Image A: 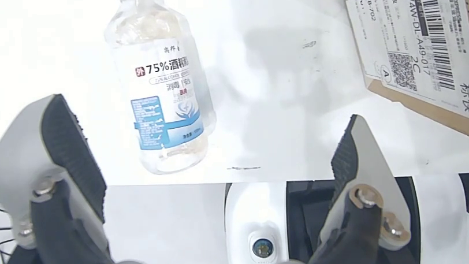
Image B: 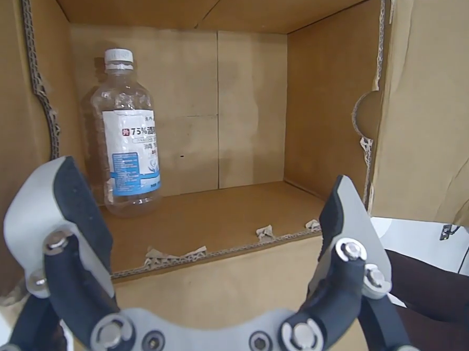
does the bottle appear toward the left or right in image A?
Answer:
left
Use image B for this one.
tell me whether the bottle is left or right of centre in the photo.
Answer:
left
